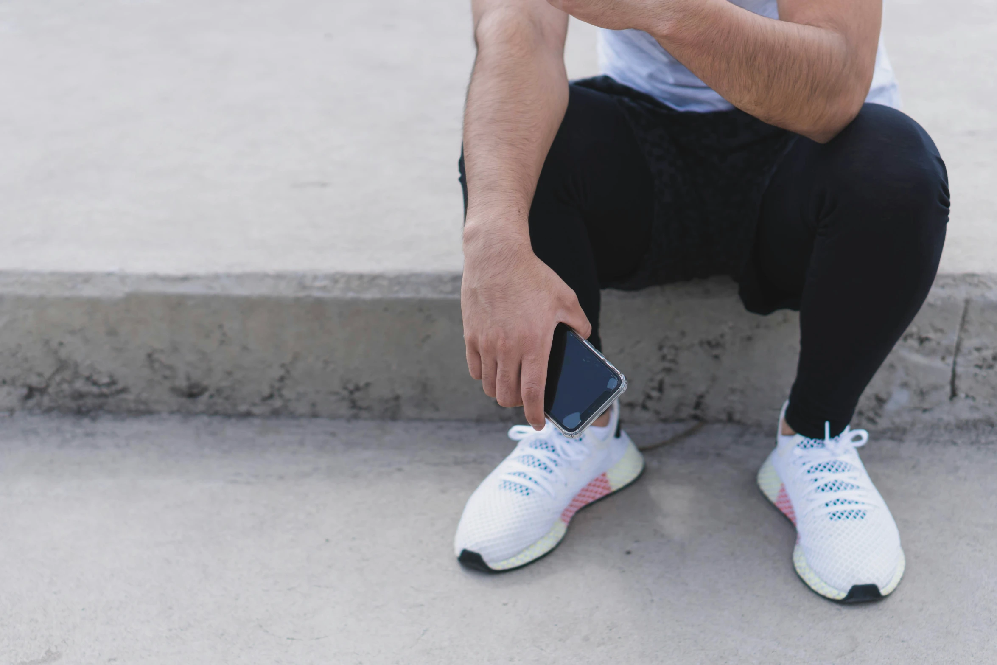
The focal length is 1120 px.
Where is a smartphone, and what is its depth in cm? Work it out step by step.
Pixel: (578, 383)
Opposite edges: (575, 332), (579, 436)
Size in the image = sqrt((579 - 575)^2 + (436 - 332)^2) = 104 px
Physical size: about 9.8 cm
Depth = focal length * physical size / size in the image = 1120 * 9.8 / 104 = 105.5 cm
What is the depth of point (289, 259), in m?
1.395
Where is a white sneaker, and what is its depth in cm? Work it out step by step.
Pixel: (833, 517)
Opposite edges: (784, 405), (875, 598)
Size in the image = sqrt((875 - 784)^2 + (598 - 405)^2) = 213 px
Physical size: about 22.0 cm
Depth = focal length * physical size / size in the image = 1120 * 22.0 / 213 = 115.7 cm
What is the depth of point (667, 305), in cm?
132.5
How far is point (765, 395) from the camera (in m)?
1.366
